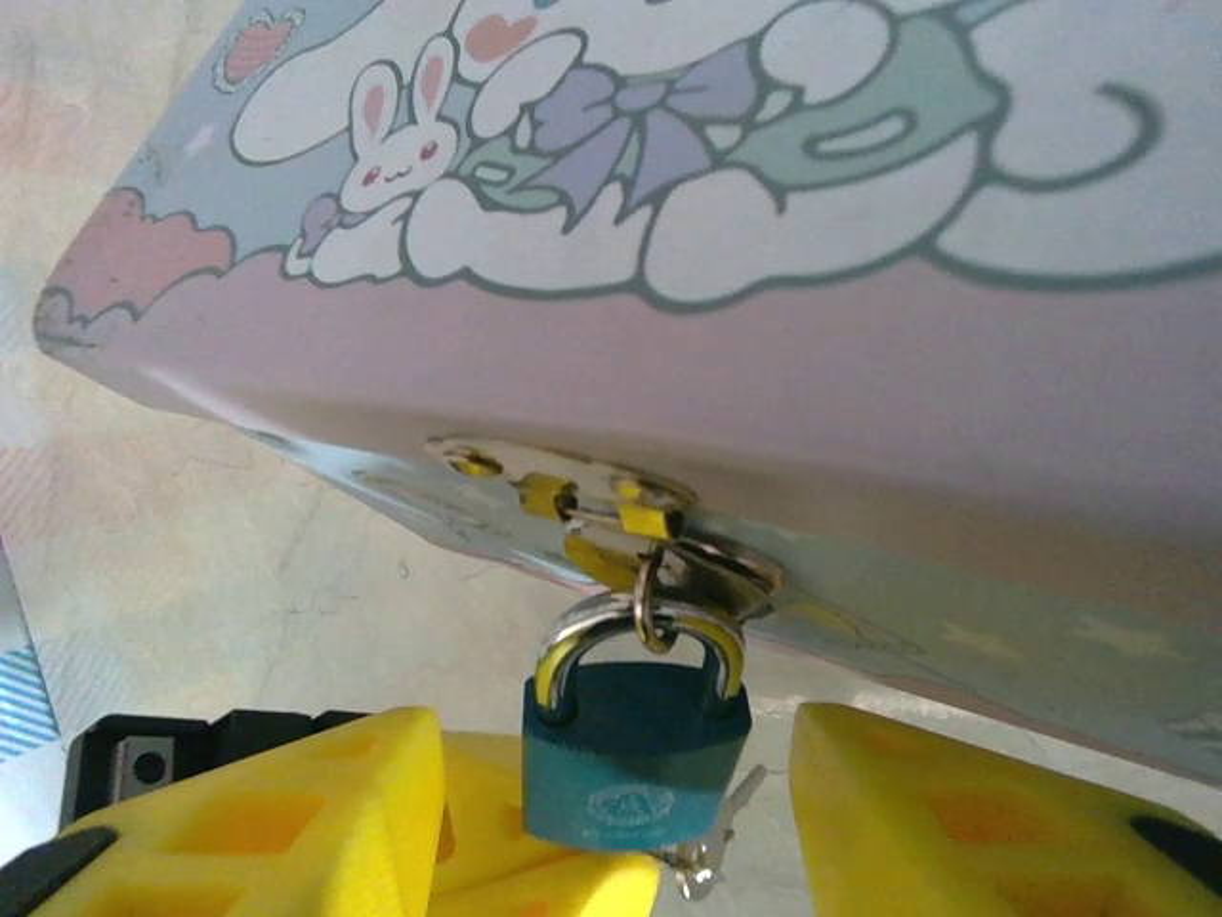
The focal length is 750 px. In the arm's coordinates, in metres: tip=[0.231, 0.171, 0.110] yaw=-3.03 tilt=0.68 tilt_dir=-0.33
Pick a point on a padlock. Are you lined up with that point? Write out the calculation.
Padlock: pixel (632, 749)
Where the gripper would land if it went straight down: (614, 744)
Error right in the image ≈ 0.008 m
Error up in the image ≈ 0.006 m
Image right, in the arm's axes = (cos(yaw), sin(yaw)) = (cos(-3.03), sin(-3.03)) = (-0.994, -0.111)
Image up, in the arm's axes = (-sin(yaw), cos(yaw)) = (0.111, -0.994)
Move = error right × image right + error up × image up = 0.008 × (-0.994, -0.111) + 0.006 × (0.111, -0.994) = (-0.007, -0.007) m
Goal = tip + move = (0.231, 0.171) + (-0.007, -0.007) = (0.224, 0.164) m
Length of the move = √((-0.007)² + (-0.007)²) = 0.010 m
Lined up (within 0.02 m)? 0.010 < 0.02, so yes
